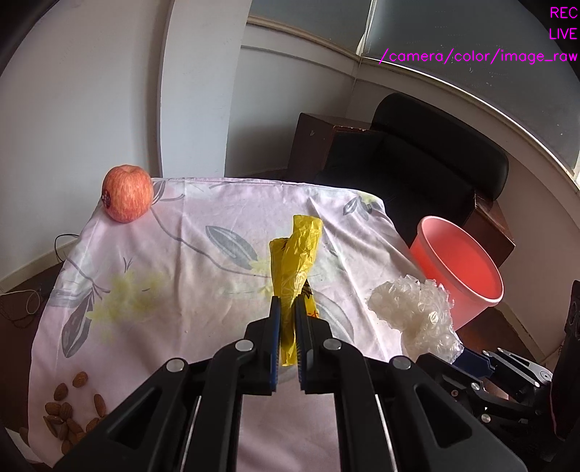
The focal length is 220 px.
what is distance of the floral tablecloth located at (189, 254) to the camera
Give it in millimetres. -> I'd estimate 247 millimeters.
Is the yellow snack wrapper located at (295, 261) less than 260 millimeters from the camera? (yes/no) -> yes
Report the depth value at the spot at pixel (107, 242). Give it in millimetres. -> Estimated at 225 millimeters.
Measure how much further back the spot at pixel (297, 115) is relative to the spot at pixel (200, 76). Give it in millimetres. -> About 655 millimeters.
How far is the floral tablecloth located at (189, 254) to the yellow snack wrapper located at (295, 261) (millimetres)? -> Around 167 millimeters, point to point.
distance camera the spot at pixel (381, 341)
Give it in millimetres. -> The camera is 213 millimeters from the spot at pixel (381, 341).
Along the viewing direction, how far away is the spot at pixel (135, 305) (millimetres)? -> 181 millimeters or so.
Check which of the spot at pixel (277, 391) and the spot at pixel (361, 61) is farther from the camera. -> The spot at pixel (361, 61).
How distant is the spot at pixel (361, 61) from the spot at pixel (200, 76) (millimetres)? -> approx 1166 millimeters
